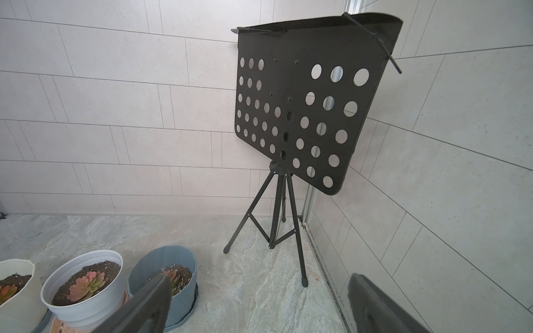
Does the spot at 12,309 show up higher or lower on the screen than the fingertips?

lower

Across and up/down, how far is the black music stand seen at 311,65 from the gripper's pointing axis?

9.6 centimeters right, 10.6 centimeters up

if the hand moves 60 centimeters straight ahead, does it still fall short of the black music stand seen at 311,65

no

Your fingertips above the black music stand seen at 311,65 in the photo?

no

